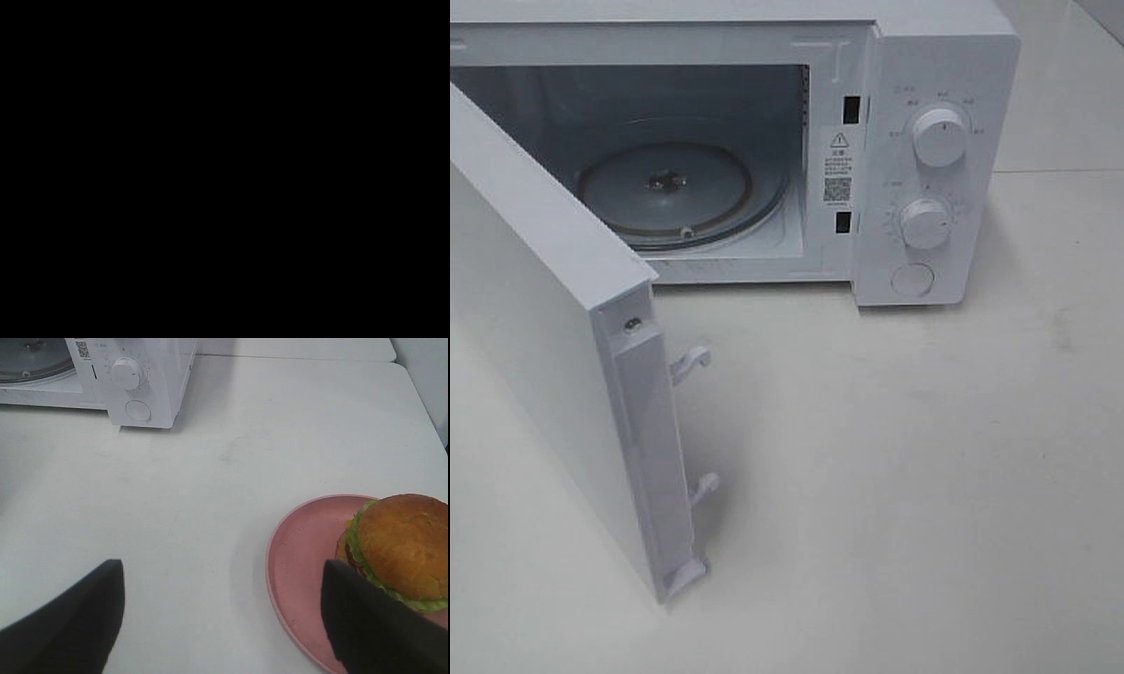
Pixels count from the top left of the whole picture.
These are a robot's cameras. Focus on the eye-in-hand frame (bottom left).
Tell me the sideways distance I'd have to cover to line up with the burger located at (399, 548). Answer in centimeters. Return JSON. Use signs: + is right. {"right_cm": 17.1}
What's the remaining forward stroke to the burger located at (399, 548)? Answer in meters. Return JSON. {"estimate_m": 0.191}
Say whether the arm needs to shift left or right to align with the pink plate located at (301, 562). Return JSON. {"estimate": "right"}
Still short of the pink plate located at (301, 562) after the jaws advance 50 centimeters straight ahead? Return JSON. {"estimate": false}
